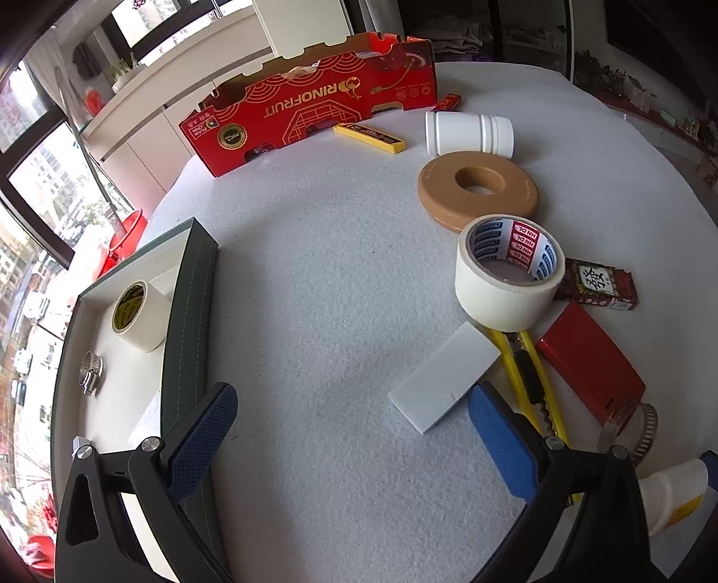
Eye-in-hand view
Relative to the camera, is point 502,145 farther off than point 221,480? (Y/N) Y
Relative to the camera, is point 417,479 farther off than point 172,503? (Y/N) Y
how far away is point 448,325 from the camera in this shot Its depth is about 12.9 cm.
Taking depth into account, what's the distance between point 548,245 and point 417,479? About 12.1 cm, straight-line.
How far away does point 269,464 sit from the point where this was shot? The depth is 11.5 cm.
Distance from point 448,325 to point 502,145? Roughly 14.6 cm in a straight line.
